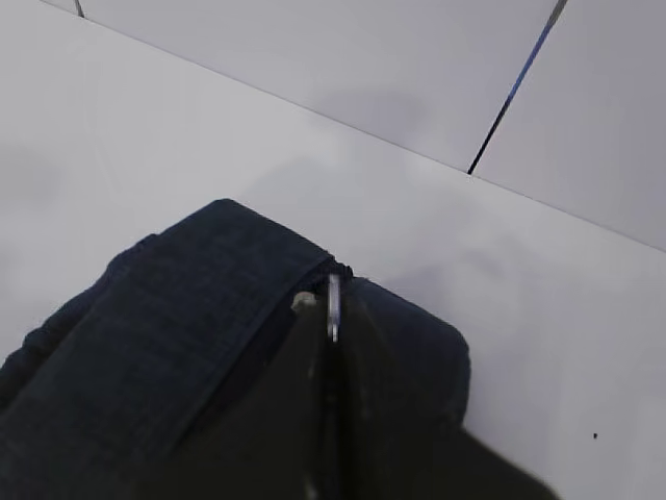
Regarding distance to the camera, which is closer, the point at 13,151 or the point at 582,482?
the point at 582,482

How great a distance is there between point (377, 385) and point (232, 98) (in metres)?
0.42

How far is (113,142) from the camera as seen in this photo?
42.4cm

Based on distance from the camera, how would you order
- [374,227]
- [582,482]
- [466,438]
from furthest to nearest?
[374,227]
[582,482]
[466,438]

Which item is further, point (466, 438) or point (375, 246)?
point (375, 246)

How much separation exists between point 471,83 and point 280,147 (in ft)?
0.54

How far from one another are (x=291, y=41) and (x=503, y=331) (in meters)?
0.28

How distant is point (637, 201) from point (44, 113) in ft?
1.59

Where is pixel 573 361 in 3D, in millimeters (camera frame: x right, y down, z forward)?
(166, 91, 358)

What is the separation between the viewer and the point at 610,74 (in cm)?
32.7

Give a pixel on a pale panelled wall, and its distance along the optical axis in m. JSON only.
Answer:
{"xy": [437, 73], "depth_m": 0.380}

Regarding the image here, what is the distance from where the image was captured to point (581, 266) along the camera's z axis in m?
0.40

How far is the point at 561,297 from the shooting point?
385mm

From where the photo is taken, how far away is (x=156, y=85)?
46.4 cm

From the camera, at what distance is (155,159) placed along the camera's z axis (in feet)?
1.37

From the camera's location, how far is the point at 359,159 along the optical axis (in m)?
0.44

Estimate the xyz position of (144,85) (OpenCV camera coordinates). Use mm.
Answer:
(-172, -130, 463)

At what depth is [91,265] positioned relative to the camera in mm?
362
